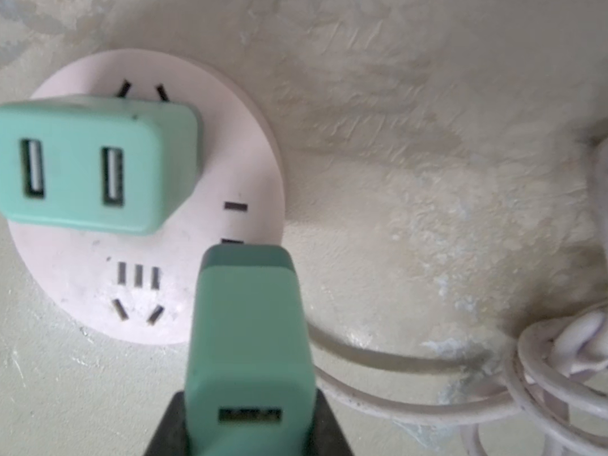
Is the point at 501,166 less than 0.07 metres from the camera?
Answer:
No.
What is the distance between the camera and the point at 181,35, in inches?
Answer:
I'd say 5.3 inches.
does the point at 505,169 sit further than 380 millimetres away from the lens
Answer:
No.
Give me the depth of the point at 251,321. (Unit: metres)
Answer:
About 0.086 metres from the camera.
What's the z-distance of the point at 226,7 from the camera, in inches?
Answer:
It's 5.3 inches away.
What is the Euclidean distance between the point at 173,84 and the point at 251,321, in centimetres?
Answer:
About 8.1 centimetres, straight-line.
